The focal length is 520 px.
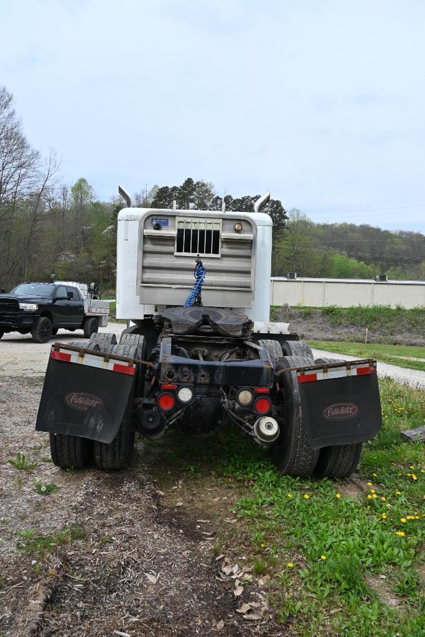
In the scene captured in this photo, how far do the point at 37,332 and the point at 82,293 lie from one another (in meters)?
3.65

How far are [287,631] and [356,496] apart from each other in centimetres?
184

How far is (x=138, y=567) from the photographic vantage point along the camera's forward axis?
123 inches

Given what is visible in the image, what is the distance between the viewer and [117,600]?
2.78 metres

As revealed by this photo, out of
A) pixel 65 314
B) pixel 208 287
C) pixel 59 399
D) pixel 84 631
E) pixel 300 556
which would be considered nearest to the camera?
pixel 84 631

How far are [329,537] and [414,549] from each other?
1.82ft

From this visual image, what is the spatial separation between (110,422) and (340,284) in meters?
42.9

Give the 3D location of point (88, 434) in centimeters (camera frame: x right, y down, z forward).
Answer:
(-94, 88, 396)

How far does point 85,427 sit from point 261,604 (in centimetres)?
182

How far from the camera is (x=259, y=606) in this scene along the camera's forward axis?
110 inches

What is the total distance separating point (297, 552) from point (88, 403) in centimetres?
183

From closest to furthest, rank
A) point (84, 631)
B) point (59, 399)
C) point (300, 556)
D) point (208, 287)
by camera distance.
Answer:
1. point (84, 631)
2. point (300, 556)
3. point (59, 399)
4. point (208, 287)

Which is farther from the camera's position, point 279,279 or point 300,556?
point 279,279

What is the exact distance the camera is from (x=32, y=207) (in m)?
40.0

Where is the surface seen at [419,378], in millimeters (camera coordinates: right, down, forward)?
(4782, 1397, 12102)

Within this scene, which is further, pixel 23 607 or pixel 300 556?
pixel 300 556

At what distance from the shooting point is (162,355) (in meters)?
4.43

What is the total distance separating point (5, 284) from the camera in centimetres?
3659

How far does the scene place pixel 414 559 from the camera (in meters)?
3.27

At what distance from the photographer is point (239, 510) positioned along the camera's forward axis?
3.97 m

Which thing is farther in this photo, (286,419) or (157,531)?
(286,419)

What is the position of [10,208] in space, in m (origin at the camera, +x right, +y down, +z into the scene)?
(-13.99, -7.62, 36.16)

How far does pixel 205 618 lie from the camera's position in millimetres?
2701
